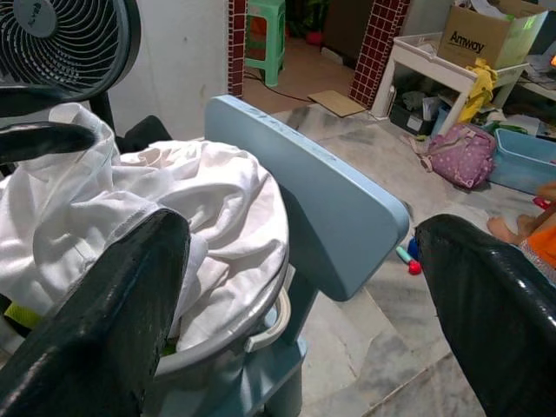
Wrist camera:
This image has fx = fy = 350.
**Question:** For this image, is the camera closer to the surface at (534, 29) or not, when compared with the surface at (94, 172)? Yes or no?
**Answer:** No.

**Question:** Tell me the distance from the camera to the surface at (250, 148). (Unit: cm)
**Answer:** About 53.2 centimetres.

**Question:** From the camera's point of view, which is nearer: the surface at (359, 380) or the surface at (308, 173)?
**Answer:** The surface at (308, 173).

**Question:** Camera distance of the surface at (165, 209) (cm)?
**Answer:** About 10.0 centimetres.

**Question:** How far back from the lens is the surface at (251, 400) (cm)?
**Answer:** About 55.7 centimetres.

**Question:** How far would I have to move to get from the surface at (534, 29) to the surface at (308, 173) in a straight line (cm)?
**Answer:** About 165.7 centimetres.

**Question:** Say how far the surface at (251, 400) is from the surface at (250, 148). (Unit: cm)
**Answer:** About 39.7 centimetres.

